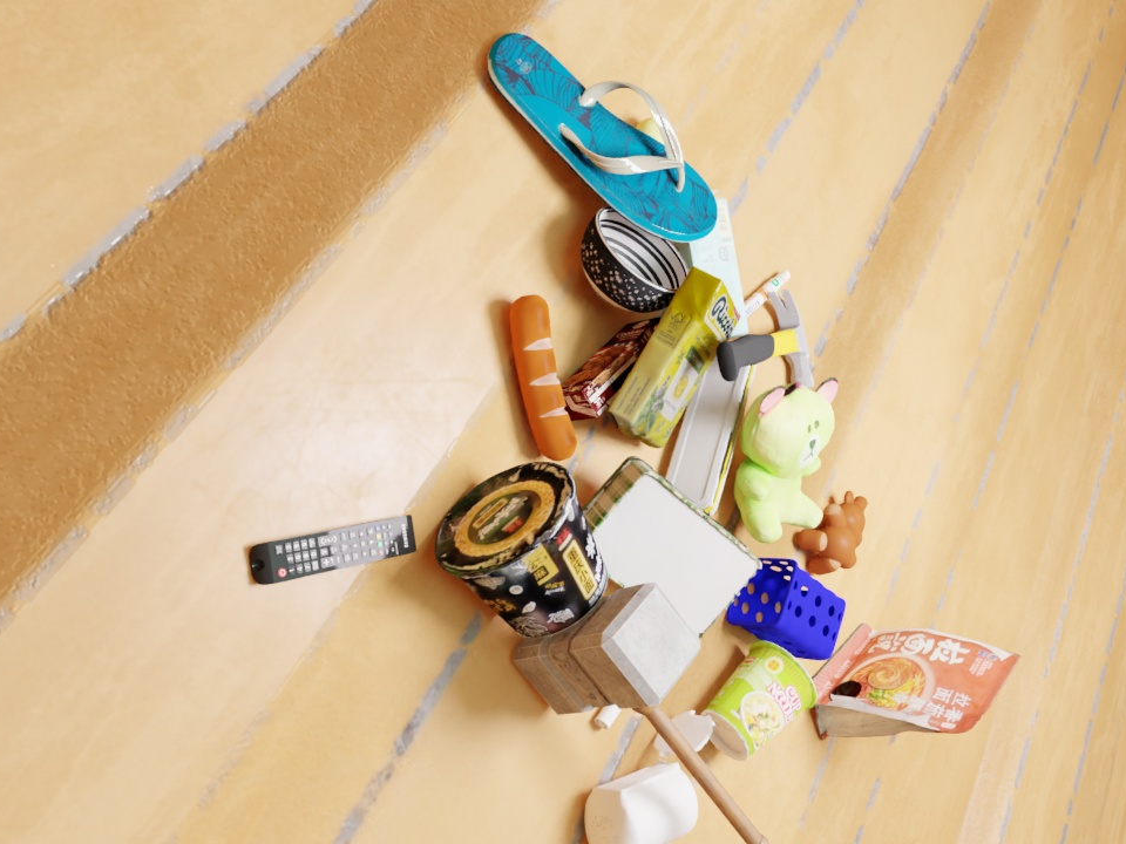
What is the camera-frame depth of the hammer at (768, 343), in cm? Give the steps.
Edge pixels: (717, 351), (807, 351)
Physical size across the view: about 10.3 cm
Size in pixels = 807 - 717 = 90 px
Focal length: about 1080 px
Depth = focal length * physical size / size in pixels = 1080 * 10.3 / 90 = 123.6 cm
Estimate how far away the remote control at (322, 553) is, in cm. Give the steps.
Edge pixels: (249, 567), (414, 533)
Physical size across the view: about 14.0 cm
Size in pixels = sqrt((414 - 249)^2 + (567 - 533)^2) = 168 px
Depth = focal length * physical size / size in pixels = 1080 * 14.0 / 168 = 90.0 cm
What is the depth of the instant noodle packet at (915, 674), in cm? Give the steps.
Edge pixels: (812, 680), (1009, 673)
Physical size across the view: about 24.4 cm
Size in pixels = sqrt((1009 - 812)^2 + (680 - 673)^2) = 197 px
Depth = focal length * physical size / size in pixels = 1080 * 24.4 / 197 = 133.8 cm
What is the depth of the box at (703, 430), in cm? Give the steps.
Edge pixels: (742, 367), (705, 513)
Physical size across the view: about 16.8 cm
Size in pixels = sqrt((742 - 705)^2 + (513 - 367)^2) = 151 px
Depth = focal length * physical size / size in pixels = 1080 * 16.8 / 151 = 120.2 cm
